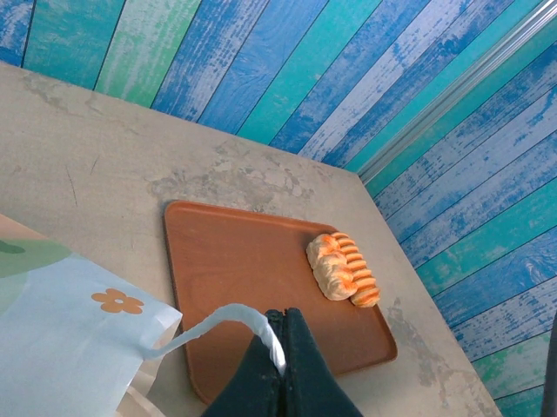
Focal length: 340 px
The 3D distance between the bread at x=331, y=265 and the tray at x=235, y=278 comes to 17 centimetres.
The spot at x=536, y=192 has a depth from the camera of 71 centimetres.
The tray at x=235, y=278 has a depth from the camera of 46 centimetres.
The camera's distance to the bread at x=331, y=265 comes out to 55 centimetres.
